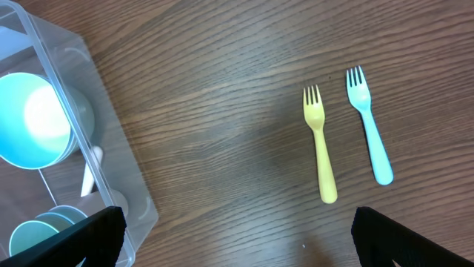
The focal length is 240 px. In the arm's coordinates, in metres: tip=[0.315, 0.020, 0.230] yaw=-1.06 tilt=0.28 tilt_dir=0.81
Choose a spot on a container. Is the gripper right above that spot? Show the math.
Container: at (43, 50)
Going straight down, the gripper lands at: (251, 130)
Offset right in the picture ~ -0.211 m
Offset up in the picture ~ 0.093 m
Picture right, in the arm's axes = (cos(yaw), sin(yaw)) = (cos(-1.06), sin(-1.06)) = (0.489, -0.872)
Picture up, in the arm's axes = (-sin(yaw), cos(yaw)) = (0.872, 0.489)
Move = offset right * picture right + offset up * picture up = -0.211 * (0.489, -0.872) + 0.093 * (0.872, 0.489) = (-0.022, 0.229) m
Goal = tip + move = (0.315, 0.020) + (-0.022, 0.229) = (0.293, 0.249) m
Length of the move = sqrt((-0.022)**2 + 0.229**2) = 0.230 m
Lined up (within 0.02 m)? 0.230 >= 0.02, so no
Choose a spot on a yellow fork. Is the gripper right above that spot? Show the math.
Yellow fork: at (313, 108)
Going straight down, the gripper lands at: (251, 130)
Offset right in the picture ~ 0.080 m
Offset up in the picture ~ 0.032 m
Picture right, in the arm's axes = (cos(yaw), sin(yaw)) = (cos(-1.06), sin(-1.06)) = (0.489, -0.872)
Picture up, in the arm's axes = (-sin(yaw), cos(yaw)) = (0.872, 0.489)
Move = offset right * picture right + offset up * picture up = 0.080 * (0.489, -0.872) + 0.032 * (0.872, 0.489) = (0.067, -0.054) m
Goal = tip + move = (0.315, 0.020) + (0.067, -0.054) = (0.382, -0.034) m
Length of the move = sqrt(0.067**2 + (-0.054)**2) = 0.086 m
Lined up (within 0.02 m)? 0.086 >= 0.02, so no
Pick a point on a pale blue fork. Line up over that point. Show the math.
Pale blue fork: at (358, 88)
Going straight down, the gripper lands at: (251, 130)
Offset right in the picture ~ 0.132 m
Offset up in the picture ~ 0.058 m
Picture right, in the arm's axes = (cos(yaw), sin(yaw)) = (cos(-1.06), sin(-1.06)) = (0.489, -0.872)
Picture up, in the arm's axes = (-sin(yaw), cos(yaw)) = (0.872, 0.489)
Move = offset right * picture right + offset up * picture up = 0.132 * (0.489, -0.872) + 0.058 * (0.872, 0.489) = (0.115, -0.087) m
Goal = tip + move = (0.315, 0.020) + (0.115, -0.087) = (0.430, -0.067) m
Length of the move = sqrt(0.115**2 + (-0.087)**2) = 0.144 m
Lined up before the move (within 0.02 m)? 0.144 >= 0.02, so no
